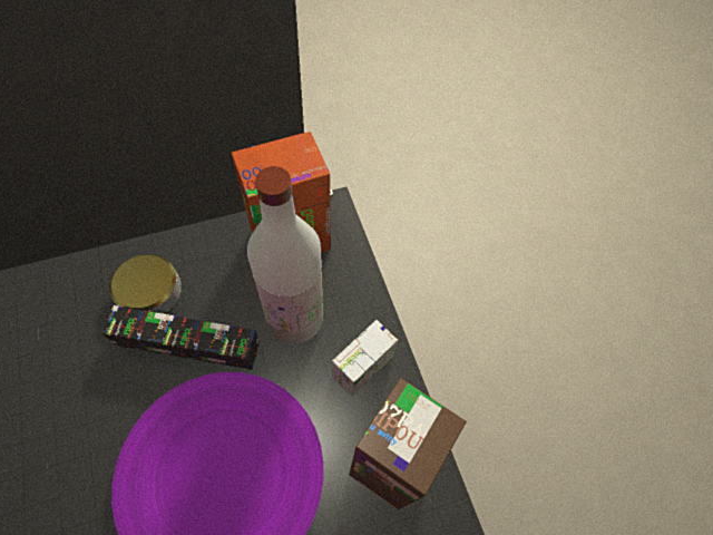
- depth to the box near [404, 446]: 43.8 cm
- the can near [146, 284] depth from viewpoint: 68.2 cm
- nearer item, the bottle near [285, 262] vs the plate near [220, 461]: the bottle
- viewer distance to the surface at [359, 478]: 58.4 cm
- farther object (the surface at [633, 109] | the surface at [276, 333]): the surface at [633, 109]
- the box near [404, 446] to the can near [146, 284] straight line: 41.8 cm
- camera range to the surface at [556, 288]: 177.1 cm
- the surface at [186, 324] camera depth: 64.7 cm
